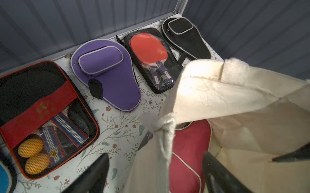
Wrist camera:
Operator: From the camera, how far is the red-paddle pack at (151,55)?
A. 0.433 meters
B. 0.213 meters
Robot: A
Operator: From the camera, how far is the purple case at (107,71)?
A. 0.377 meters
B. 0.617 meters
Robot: A
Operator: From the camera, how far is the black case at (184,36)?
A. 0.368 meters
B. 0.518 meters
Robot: B
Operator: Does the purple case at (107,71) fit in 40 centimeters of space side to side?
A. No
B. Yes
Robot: B
